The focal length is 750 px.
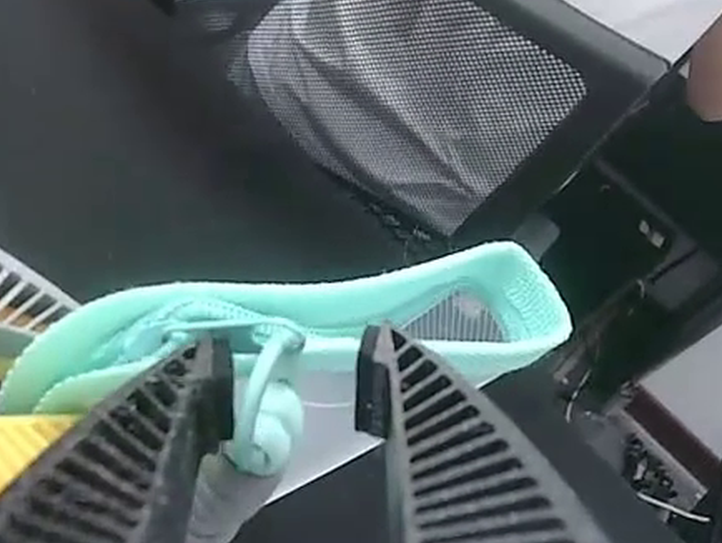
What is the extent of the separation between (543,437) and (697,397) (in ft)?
4.886

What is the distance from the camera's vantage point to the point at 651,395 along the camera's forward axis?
188.6cm

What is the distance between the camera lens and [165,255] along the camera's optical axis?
0.430 meters

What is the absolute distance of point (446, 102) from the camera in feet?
2.302

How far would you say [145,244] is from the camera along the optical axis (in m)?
0.428

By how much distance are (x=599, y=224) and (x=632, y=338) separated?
300mm

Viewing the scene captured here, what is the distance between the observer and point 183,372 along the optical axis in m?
0.122

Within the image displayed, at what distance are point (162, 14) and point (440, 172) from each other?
0.299 metres

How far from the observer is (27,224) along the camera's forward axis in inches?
15.53

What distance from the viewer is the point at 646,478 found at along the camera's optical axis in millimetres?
1739

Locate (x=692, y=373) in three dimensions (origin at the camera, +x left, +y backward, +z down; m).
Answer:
(-0.758, -1.821, 0.234)

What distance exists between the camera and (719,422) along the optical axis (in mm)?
1787

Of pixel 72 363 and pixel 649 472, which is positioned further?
pixel 649 472

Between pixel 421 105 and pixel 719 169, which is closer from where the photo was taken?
pixel 421 105

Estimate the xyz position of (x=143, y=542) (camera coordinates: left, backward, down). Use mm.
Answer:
(25, -87, 32)

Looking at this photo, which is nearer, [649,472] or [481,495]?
[481,495]

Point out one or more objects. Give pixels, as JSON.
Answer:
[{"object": "mesh chair", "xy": [403, 50]}]

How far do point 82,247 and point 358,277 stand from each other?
0.607 ft
